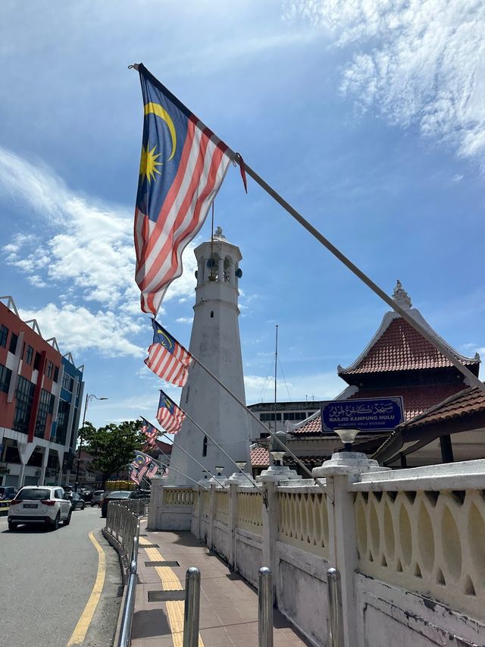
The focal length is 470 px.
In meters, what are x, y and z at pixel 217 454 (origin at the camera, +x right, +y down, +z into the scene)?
(-1.28, 6.62, 23.70)

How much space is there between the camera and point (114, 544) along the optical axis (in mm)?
14766

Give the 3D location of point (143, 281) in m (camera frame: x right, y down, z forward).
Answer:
(-1.26, -0.53, 5.98)

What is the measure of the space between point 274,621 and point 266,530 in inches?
60.0

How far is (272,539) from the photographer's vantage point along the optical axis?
7.46 meters

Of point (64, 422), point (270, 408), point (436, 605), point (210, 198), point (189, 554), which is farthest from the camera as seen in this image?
point (270, 408)

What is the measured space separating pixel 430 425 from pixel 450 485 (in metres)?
6.13

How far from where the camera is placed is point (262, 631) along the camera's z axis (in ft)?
9.62

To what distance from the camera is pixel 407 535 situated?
376 cm

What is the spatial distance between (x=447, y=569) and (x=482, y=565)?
337mm

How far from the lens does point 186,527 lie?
65.3 ft

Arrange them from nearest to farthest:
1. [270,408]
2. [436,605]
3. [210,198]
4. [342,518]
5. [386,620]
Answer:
[436,605]
[386,620]
[342,518]
[210,198]
[270,408]

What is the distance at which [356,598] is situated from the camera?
439 cm

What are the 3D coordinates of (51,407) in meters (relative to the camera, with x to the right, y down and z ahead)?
(-20.98, 9.22, 51.47)

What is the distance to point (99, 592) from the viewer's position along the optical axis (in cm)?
859

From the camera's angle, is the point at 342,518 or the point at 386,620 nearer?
the point at 386,620

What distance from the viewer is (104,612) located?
284 inches

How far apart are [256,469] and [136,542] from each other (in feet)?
55.8

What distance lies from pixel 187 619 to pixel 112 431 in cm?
5724

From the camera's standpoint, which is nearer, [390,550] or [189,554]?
[390,550]

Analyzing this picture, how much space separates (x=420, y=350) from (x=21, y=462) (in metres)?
38.9

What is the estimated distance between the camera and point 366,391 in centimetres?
1906

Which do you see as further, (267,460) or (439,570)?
(267,460)
